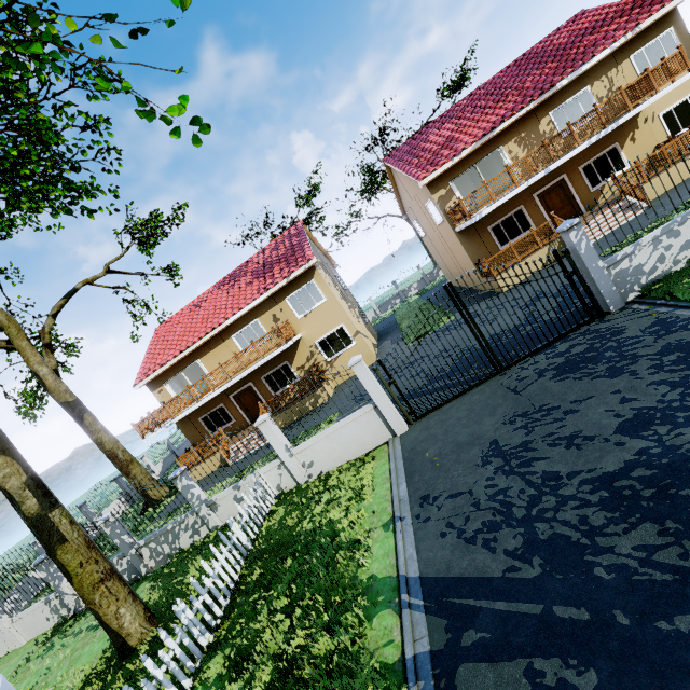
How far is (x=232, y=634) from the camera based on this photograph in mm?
6203

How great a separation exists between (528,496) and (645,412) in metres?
2.24

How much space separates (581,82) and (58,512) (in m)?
25.4

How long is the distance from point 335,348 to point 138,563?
1279 centimetres

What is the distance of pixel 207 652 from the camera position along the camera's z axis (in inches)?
238

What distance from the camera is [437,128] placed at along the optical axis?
20.4 meters

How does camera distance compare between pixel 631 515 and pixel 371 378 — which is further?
pixel 371 378

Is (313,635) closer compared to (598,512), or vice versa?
(598,512)

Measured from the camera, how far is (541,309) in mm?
11719

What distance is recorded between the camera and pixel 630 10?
54.4ft

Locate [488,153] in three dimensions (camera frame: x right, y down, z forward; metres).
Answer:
(7.24, -9.63, 17.36)

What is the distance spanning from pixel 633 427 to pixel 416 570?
395cm

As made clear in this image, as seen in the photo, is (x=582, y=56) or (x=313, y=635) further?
(x=582, y=56)

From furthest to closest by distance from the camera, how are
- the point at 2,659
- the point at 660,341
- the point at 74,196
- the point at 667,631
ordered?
the point at 2,659
the point at 74,196
the point at 660,341
the point at 667,631

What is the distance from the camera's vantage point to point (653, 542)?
3744 mm

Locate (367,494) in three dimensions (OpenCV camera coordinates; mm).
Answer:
(522, 3523, 8141)

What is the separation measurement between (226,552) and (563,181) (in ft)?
69.1

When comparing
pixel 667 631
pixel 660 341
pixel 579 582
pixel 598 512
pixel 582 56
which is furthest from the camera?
pixel 582 56

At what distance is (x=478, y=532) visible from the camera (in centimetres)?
524

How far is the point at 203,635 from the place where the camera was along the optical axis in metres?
6.30

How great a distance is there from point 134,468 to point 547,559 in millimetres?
23057

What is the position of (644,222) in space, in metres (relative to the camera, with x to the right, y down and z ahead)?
(11.57, -4.73, 13.34)

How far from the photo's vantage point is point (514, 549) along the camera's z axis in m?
4.64
